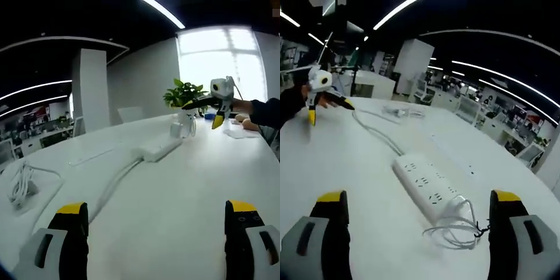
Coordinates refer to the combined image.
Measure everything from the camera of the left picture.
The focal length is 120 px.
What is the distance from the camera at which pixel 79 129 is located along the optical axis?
173.1cm

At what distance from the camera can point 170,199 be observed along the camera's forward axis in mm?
179

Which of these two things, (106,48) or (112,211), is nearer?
(112,211)

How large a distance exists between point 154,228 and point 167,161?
0.201 meters

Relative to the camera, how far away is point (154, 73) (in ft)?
8.490

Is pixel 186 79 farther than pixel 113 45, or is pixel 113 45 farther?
pixel 113 45

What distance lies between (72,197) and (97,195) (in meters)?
0.059

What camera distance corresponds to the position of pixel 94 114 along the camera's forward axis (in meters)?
2.710

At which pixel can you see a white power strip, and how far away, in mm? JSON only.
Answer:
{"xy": [159, 149], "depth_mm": 342}

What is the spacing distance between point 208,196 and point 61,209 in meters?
0.203

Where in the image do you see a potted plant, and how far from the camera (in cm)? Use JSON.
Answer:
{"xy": [184, 94], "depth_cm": 83.8}

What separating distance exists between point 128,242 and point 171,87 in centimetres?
272.6

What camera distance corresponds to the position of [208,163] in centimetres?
27.3

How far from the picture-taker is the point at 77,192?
221 mm

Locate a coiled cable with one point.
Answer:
(22,185)

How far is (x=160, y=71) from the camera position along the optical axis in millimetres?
2477

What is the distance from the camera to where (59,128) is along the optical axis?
221.2 cm

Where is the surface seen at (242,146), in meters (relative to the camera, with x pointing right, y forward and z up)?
(0.375, 0.337, -0.017)

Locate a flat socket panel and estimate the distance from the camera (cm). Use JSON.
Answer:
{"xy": [93, 154], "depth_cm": 43.7}

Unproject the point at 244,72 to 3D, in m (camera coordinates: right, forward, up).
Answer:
(1.805, 1.349, 1.269)

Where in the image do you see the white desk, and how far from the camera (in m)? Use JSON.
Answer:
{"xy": [194, 192], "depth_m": 0.182}

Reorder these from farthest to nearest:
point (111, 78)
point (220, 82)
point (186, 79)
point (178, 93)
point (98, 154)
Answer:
1. point (111, 78)
2. point (186, 79)
3. point (178, 93)
4. point (98, 154)
5. point (220, 82)
